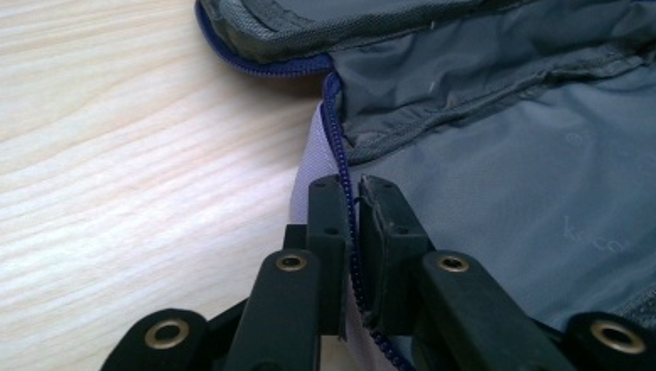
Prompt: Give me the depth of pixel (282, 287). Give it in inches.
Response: In this image, the depth of pixel (282, 287) is roughly 2.5 in.

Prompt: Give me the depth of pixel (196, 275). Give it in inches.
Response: In this image, the depth of pixel (196, 275) is roughly 4.7 in.

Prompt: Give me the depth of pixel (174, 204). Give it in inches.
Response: In this image, the depth of pixel (174, 204) is roughly 5.2 in.

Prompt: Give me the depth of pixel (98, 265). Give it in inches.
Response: In this image, the depth of pixel (98, 265) is roughly 4.6 in.

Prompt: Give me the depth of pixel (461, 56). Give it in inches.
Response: In this image, the depth of pixel (461, 56) is roughly 6.0 in.

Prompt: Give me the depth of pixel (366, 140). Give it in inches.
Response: In this image, the depth of pixel (366, 140) is roughly 5.2 in.

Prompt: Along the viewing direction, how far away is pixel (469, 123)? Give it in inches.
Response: The camera is separated from pixel (469, 123) by 6.0 in.

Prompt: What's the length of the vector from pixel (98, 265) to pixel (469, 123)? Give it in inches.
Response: Pixel (469, 123) lies at a distance from pixel (98, 265) of about 5.8 in.

